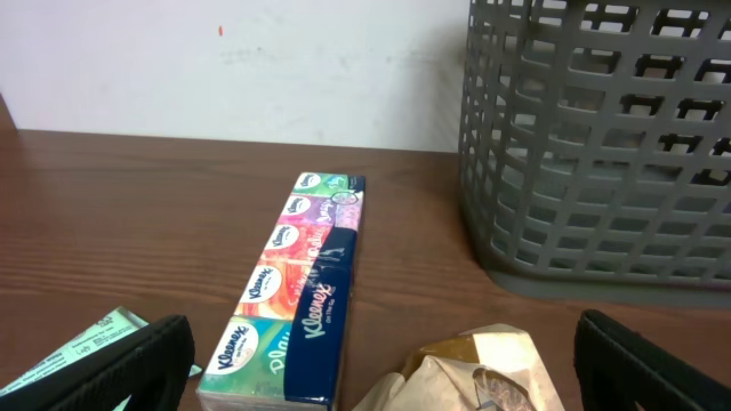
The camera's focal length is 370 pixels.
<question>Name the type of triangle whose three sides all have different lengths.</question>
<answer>A scalene triangle</answer>
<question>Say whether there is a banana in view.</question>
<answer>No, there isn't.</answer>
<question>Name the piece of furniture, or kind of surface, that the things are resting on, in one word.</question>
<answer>Table</answer>
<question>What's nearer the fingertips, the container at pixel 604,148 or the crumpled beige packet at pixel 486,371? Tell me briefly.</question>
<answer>The answer is the crumpled beige packet.</answer>
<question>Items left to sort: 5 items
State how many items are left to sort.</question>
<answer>There are 5 items left to sort.</answer>
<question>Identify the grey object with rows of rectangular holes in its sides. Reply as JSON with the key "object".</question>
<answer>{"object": "plastic basket"}</answer>
